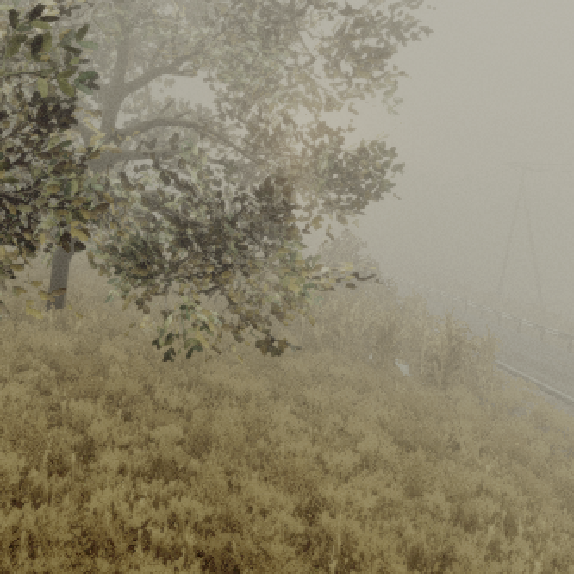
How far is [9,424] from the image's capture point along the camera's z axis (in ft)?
22.0

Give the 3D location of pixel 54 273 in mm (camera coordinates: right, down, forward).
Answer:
(-5492, -323, 12469)

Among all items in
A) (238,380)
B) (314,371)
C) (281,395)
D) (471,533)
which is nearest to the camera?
(471,533)

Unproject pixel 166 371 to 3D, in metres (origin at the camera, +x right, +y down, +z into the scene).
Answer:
(-2.24, 1.46, 10.22)

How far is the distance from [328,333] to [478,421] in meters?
4.84

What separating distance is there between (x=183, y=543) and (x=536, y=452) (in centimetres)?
771

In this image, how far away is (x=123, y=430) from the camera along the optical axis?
24.0 ft

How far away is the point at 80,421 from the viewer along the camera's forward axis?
25.1 feet

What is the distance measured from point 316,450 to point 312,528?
1.77 metres

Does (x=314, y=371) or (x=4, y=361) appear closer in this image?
(x=4, y=361)

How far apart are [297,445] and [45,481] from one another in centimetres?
373

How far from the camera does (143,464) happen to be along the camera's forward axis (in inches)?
294

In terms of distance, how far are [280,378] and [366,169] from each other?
178 inches

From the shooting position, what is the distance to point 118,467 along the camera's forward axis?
7.01 m

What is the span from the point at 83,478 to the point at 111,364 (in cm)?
290

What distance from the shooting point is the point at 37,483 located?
6.00 meters

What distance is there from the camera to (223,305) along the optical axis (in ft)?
61.6

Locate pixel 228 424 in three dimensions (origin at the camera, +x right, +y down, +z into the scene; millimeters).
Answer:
(-926, 1928, 8514)

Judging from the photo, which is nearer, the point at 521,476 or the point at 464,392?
the point at 521,476

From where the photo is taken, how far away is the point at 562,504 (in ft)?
32.6

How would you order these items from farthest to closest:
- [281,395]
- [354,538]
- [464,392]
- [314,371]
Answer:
[464,392], [314,371], [281,395], [354,538]

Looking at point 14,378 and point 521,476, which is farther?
point 521,476

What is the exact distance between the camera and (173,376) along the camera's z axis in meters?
10.4
